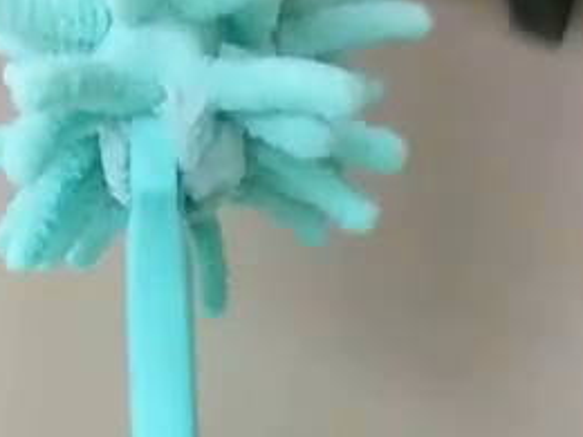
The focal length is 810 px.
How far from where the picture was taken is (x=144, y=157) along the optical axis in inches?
4.83

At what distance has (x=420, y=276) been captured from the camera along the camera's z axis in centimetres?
36.1

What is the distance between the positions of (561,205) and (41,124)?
0.895ft

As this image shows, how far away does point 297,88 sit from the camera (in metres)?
0.12

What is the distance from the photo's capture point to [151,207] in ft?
0.39

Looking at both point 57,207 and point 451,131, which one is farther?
point 451,131

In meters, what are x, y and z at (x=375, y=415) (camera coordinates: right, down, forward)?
(0.039, 0.086, 0.353)

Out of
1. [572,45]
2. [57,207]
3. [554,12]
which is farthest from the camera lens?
[572,45]

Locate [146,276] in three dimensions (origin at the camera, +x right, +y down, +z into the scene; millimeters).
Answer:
(-21, 8, 116)

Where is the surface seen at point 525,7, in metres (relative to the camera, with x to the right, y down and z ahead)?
(0.101, -0.091, 0.331)

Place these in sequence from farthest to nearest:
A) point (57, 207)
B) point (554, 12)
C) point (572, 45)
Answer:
1. point (572, 45)
2. point (554, 12)
3. point (57, 207)

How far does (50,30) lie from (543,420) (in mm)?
275

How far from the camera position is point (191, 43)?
0.12m

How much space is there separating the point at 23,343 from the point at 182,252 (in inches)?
13.41

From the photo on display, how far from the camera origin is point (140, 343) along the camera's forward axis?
0.372ft

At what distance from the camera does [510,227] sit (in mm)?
352

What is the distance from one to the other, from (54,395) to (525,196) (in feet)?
0.85

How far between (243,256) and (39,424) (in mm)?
147

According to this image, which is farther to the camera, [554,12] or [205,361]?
[205,361]

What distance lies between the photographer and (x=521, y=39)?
367mm

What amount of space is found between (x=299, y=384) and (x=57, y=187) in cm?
25.5

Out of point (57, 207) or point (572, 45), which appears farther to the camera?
point (572, 45)

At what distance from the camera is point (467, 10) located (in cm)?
37.9
